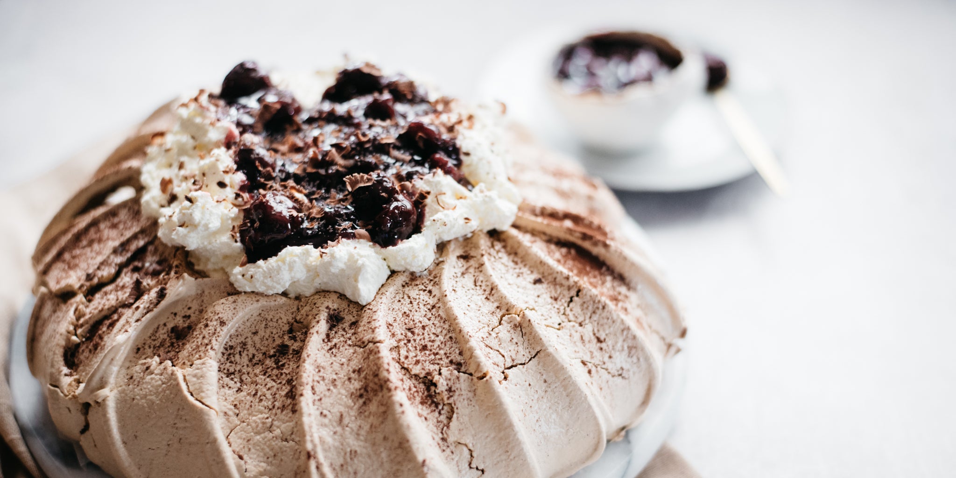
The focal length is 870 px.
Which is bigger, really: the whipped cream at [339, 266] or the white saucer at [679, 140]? The white saucer
